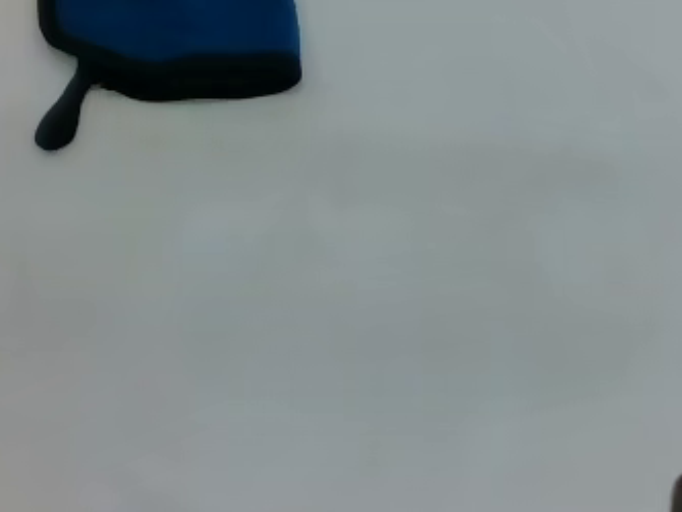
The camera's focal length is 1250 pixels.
Prompt: the surface at (463, 278) further than 400 mm from cam
Response: yes

Prompt: Give me the range from the camera to the surface at (48, 387).
Response: approximately 483 mm

Prompt: How far away does the surface at (399, 451) sit from the point where this was shot?
Response: approximately 479 mm

Prompt: What's the distance from my viewpoint to the surface at (290, 233)?
Response: approximately 518 mm

Prompt: please estimate depth for the surface at (426, 177)
Response: approximately 534 mm

